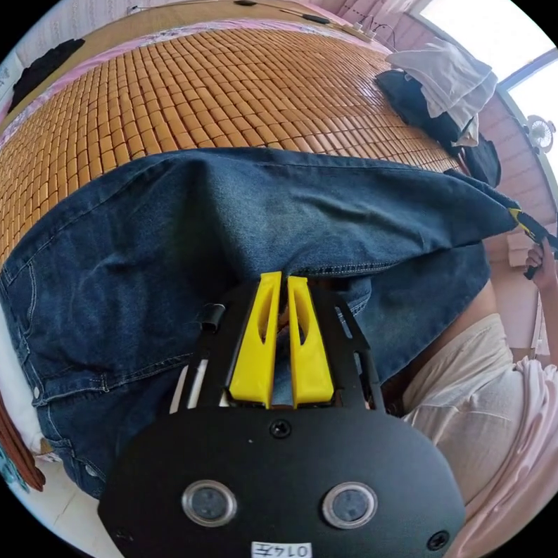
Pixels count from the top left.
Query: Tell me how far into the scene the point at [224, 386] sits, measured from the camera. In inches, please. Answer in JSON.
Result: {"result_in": 2.5}
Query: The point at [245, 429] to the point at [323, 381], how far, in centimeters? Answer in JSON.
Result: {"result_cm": 3.2}
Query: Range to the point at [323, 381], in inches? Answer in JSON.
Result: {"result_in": 2.6}
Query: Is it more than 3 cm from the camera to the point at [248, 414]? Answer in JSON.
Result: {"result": true}
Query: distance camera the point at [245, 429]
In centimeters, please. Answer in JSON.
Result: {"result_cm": 4.7}
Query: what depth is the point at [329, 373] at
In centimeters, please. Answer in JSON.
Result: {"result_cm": 6.9}
